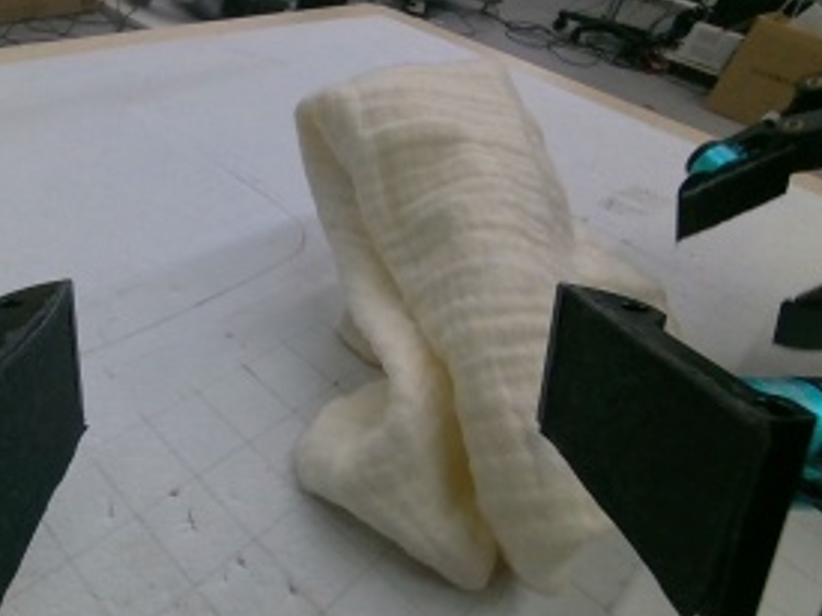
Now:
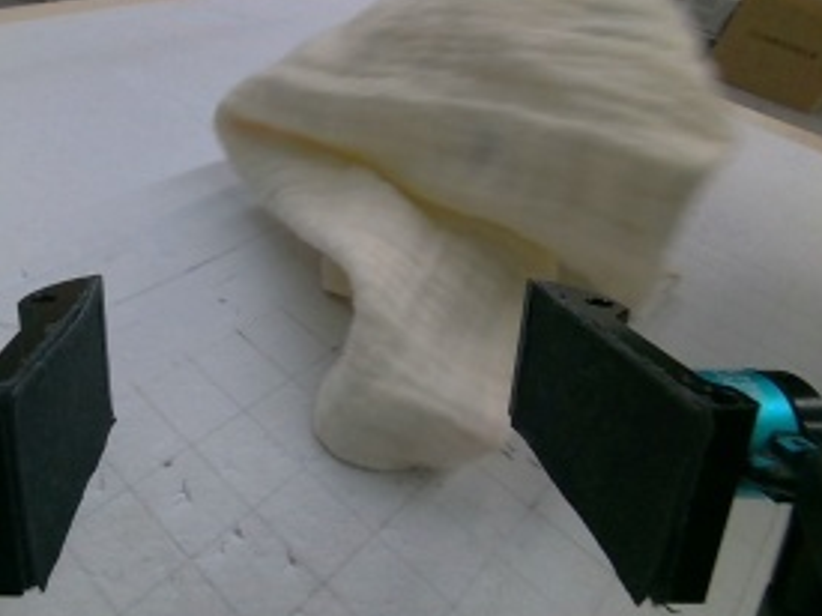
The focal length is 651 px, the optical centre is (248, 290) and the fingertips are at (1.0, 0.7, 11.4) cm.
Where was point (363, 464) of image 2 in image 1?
[361, 497]
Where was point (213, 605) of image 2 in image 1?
out of view
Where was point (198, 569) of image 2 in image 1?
[202, 596]
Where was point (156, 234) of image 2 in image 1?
[167, 270]
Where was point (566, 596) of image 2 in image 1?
out of view
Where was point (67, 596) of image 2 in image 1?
out of view
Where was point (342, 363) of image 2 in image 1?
[347, 395]
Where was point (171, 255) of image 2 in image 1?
[181, 290]
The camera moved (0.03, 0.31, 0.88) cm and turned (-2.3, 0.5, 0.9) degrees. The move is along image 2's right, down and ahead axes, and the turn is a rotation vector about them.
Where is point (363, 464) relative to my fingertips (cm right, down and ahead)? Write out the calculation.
Match in image 1: (361, 497)
Lens distortion: small
Corrected for the turn = (361, 497) rotated by (2.3, -0.5, -0.9) degrees = (357, 467)
Disparity in x = 357 − 363 = -6 px, too small to triangulate
Depth ≈ 17.5 cm
Right of the camera = (x − centre x) × depth ÷ focal length = (363 − 248) × 17.5 ÷ 651 = 3.1 cm
Down from the camera = (y − centre y) × depth ÷ focal length = (464 − 290) × 17.5 ÷ 651 = 4.7 cm
From the fingertips = (right, down, depth) − fingertips = (3.1, 4.7, 17.5) − (1.0, 0.7, 11.4) = (2.1, 4.0, 6.1) cm
Between the fingers? no
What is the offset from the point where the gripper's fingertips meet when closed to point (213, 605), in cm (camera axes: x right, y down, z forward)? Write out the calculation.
Match in image 1: out of view, so can't triangulate
Depth ≈ 14.2 cm
Right of the camera = (x − centre x) × depth ÷ focal length = (213 − 248) × 14.2 ÷ 651 = -0.8 cm
Down from the camera = (y − centre y) × depth ÷ focal length = (605 − 290) × 14.2 ÷ 651 = 6.9 cm
From the fingertips = (right, down, depth) − fingertips = (-0.8, 6.9, 14.2) − (1.0, 0.7, 11.4) = (-1.8, 6.2, 2.8) cm
Between the fingers? no
